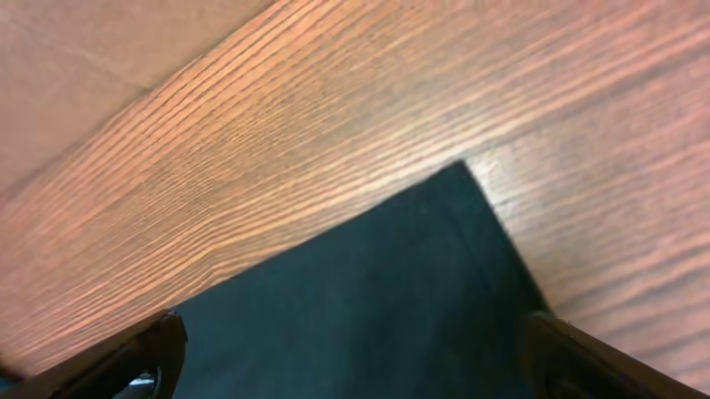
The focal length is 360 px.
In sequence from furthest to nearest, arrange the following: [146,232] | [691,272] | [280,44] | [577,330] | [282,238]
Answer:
1. [146,232]
2. [280,44]
3. [282,238]
4. [691,272]
5. [577,330]

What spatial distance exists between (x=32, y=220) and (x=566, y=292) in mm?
438

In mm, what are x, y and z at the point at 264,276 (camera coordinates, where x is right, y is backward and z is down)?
(-58, -238, 52)

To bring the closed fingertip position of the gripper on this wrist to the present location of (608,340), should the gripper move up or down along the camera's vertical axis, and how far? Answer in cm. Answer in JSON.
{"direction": "down", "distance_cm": 3.2}

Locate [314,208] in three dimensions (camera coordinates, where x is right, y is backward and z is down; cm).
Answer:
(-2.4, -23.2, 0.7)

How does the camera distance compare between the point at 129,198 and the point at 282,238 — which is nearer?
the point at 282,238

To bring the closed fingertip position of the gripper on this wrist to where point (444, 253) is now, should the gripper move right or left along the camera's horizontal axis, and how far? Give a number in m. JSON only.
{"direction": "right", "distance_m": 0.051}

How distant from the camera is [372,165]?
0.729 ft

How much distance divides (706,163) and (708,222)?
27 mm

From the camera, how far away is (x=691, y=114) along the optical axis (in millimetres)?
168

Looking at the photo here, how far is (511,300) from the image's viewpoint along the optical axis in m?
0.183

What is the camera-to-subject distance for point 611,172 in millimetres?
176

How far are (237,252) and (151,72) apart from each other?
0.165 m

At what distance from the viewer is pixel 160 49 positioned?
0.884ft

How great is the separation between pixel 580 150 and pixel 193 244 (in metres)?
0.254

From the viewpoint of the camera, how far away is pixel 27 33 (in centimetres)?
22.2

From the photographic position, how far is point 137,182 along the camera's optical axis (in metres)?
0.294

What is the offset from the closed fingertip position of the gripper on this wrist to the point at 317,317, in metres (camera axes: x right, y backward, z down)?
(-0.021, -0.126, 0.038)

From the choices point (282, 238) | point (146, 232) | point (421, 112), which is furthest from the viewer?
point (146, 232)

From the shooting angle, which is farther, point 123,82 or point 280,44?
point 123,82

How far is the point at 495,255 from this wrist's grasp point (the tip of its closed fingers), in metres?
0.121

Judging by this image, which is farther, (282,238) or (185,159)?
(185,159)

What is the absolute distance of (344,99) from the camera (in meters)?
0.235

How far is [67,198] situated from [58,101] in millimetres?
95

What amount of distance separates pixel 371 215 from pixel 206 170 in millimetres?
134

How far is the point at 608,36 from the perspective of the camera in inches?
7.27

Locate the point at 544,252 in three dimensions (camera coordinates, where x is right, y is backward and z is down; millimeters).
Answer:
(98, -182, 27)
